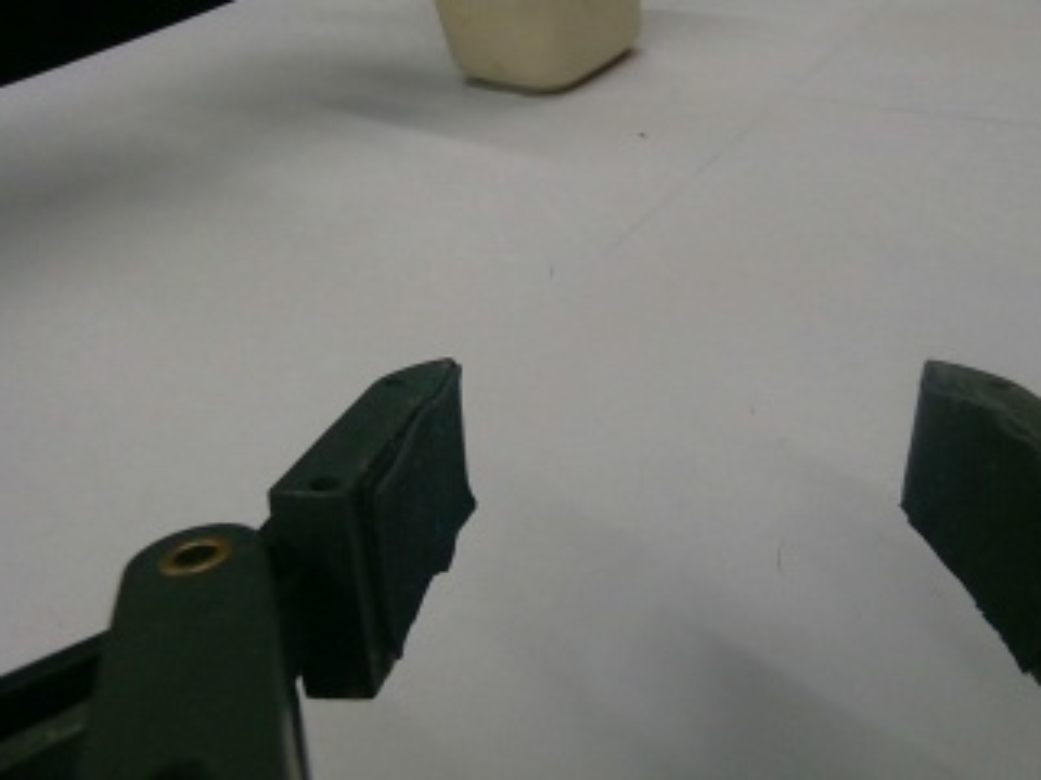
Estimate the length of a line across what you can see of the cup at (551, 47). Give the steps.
Actual span ≈ 9.0 cm
Opposite edges: (450, 47), (635, 47)
Span in the image = 635 - 450 = 185 px
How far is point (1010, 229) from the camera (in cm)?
21.6
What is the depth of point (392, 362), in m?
0.207
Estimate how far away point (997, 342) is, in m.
0.182
